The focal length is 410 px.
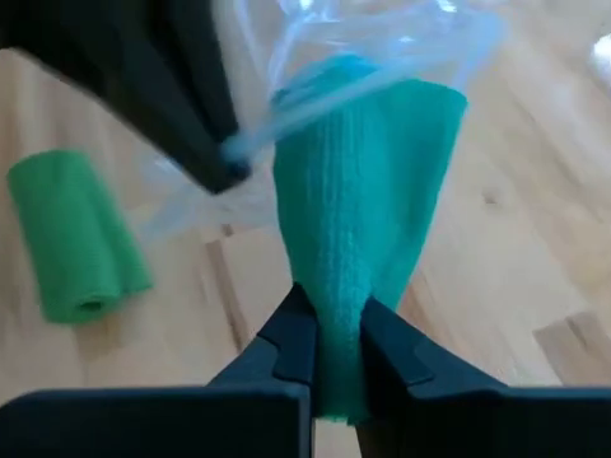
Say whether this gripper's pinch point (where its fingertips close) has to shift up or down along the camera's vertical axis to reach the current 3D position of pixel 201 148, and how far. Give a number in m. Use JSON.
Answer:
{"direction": "up", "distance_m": 0.038}

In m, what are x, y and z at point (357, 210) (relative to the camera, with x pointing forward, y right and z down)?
(0.096, 0.012, -0.004)

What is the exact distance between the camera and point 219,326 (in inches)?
9.72

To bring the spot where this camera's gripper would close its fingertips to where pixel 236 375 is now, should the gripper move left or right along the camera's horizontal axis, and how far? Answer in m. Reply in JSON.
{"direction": "left", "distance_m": 0.017}

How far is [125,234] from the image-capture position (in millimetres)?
250

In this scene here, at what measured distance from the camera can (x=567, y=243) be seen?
0.925 ft

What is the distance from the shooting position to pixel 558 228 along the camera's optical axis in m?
0.29

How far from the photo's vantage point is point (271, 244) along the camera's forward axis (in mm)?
270

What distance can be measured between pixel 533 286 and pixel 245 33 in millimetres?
290

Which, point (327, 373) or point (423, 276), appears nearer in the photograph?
point (327, 373)

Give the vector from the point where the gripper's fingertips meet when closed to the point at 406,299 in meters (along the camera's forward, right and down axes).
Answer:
(0.151, 0.056, 0.025)

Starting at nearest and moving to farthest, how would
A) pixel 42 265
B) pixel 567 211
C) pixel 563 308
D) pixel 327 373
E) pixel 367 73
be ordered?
pixel 327 373 → pixel 367 73 → pixel 42 265 → pixel 563 308 → pixel 567 211

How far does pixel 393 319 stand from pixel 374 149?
0.142 ft

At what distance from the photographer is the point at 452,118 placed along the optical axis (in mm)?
118

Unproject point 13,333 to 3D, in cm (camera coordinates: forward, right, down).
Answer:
(23.8, -17.5, 6.3)

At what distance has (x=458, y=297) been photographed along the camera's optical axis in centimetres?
26.3

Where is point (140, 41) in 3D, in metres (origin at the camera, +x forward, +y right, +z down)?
(0.089, -0.036, -0.041)

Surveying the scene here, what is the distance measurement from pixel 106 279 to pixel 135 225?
0.177 feet

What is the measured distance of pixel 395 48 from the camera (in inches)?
13.62

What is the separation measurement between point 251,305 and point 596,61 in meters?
0.35

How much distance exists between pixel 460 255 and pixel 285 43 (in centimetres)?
21.7

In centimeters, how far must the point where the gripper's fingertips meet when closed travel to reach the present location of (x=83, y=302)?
16.9

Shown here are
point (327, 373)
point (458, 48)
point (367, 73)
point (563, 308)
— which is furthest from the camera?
point (458, 48)

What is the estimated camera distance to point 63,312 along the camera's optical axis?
21.9cm

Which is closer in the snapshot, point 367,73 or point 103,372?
point 367,73

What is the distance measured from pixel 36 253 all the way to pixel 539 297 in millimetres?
306

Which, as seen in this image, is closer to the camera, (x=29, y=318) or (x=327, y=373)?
(x=327, y=373)
